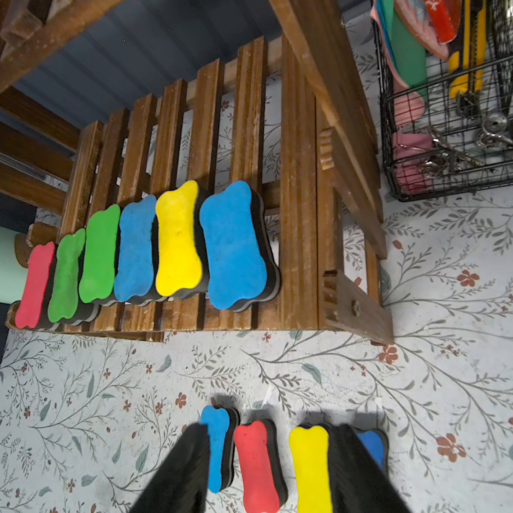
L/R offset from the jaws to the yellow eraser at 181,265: left by 5.8 centimeters
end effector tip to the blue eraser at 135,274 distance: 16.0 centimeters
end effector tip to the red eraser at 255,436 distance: 23.0 centimeters
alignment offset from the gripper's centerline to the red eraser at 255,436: left by 1.6 centimeters and down by 18.5 centimeters
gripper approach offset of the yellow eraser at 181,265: 11.3 centimeters
